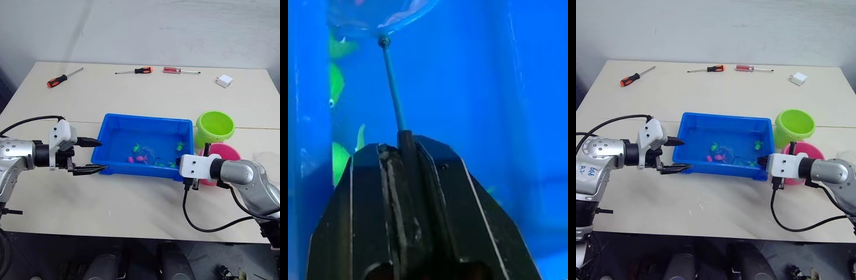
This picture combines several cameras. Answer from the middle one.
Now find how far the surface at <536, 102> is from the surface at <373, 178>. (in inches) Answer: Roughly 7.7in.
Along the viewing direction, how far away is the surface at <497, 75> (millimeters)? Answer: Around 254mm.
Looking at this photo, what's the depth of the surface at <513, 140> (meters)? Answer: Its depth is about 0.248m.
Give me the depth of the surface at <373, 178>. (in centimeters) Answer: The camera is 6.9cm from the surface at <373, 178>.
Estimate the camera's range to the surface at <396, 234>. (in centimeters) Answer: Close to 6.3cm.
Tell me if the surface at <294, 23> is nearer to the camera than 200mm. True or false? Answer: true
